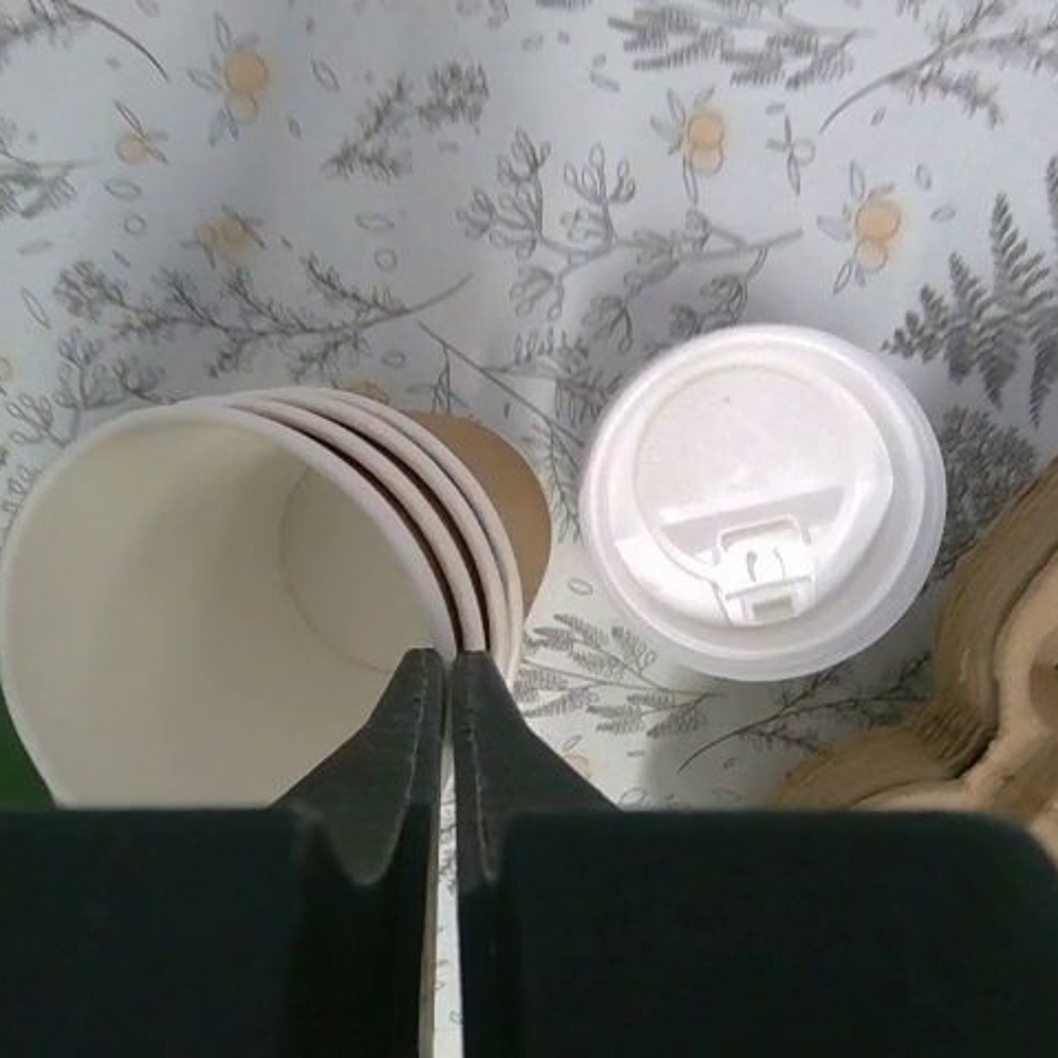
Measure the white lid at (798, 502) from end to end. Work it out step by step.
Physical size ≈ 9.5 cm
Edge pixels: (583, 502), (944, 502)
Size in the image = 944 − 583 = 361 px
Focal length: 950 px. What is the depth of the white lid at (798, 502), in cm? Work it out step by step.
Depth = focal length × physical size ÷ size in the image = 950 × 9.5 ÷ 361 = 25.0 cm
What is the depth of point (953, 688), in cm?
24.5
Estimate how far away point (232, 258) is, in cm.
29.4
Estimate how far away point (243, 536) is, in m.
0.201
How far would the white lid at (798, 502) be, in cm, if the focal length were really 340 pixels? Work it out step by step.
Depth = focal length × physical size ÷ size in the image = 340 × 9.5 ÷ 361 = 8.9 cm
